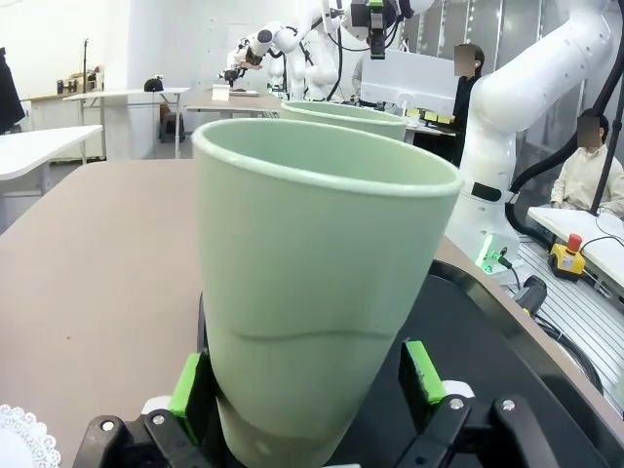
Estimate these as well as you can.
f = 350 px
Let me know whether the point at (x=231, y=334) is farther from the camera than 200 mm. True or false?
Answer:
false
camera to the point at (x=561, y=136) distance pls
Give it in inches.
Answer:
102 in
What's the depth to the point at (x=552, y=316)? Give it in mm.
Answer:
547 mm
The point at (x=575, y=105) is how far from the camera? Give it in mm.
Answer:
2320 mm
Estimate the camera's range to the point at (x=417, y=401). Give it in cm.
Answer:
11 cm
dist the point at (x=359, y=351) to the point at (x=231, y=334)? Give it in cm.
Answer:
3 cm
